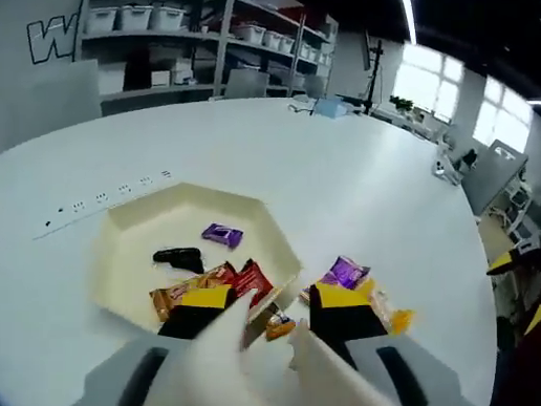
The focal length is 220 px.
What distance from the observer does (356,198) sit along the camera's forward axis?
0.39m

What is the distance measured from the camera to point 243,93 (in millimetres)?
2196

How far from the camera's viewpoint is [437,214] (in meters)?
0.39

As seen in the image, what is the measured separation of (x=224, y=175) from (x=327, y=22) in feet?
16.11

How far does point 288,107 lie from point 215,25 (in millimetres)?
1789

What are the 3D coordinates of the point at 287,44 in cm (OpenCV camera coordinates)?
(25.1, -227.6, 260.4)

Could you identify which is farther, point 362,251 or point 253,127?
point 253,127

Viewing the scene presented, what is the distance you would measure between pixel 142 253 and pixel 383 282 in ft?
0.90

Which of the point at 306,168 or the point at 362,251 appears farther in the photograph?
the point at 306,168

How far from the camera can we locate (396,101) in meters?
2.93

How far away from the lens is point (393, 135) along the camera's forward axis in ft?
3.43

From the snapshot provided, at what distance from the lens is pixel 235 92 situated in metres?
2.17

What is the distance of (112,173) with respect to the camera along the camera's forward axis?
1.066ft

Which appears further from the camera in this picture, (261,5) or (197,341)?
(261,5)

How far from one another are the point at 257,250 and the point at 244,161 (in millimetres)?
250

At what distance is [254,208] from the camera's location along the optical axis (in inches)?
10.67

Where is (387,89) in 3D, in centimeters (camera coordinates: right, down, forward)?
(275.3, -260.5, 416.9)

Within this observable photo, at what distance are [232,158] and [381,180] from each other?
346mm

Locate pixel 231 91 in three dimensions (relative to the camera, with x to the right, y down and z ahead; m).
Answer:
(-0.429, -1.196, 2.159)

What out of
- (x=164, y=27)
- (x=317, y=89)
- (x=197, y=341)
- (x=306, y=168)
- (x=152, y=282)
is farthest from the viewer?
(x=317, y=89)

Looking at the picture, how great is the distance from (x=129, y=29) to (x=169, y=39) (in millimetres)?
548

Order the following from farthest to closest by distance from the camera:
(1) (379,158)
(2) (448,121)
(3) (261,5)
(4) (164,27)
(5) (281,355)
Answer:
(2) (448,121) → (3) (261,5) → (4) (164,27) → (1) (379,158) → (5) (281,355)

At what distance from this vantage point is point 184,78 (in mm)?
1955
